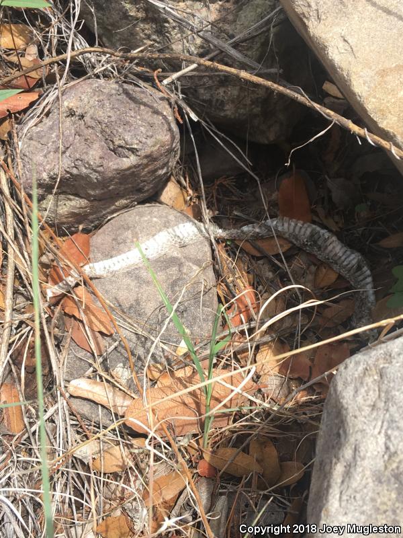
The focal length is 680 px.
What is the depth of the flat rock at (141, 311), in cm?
55.0
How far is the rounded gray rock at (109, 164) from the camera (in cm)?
53.4
